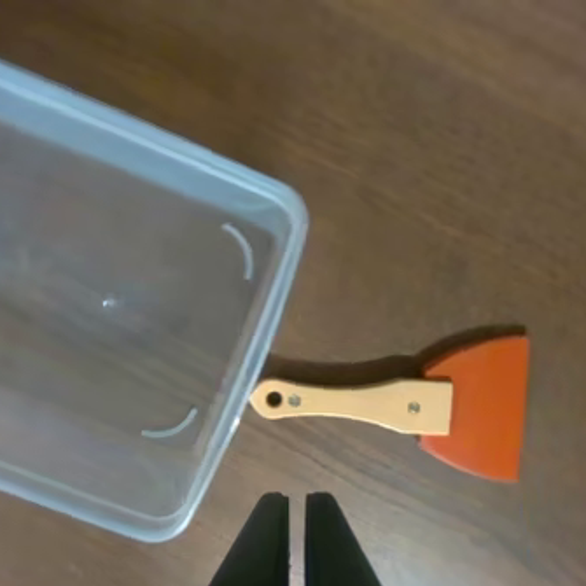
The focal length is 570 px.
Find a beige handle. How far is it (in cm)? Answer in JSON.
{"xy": [403, 404], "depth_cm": 36.3}
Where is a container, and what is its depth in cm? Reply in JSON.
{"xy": [18, 263], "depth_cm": 36.2}
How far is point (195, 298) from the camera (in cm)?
36.9
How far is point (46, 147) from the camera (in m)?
0.360
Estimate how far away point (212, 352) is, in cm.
37.1
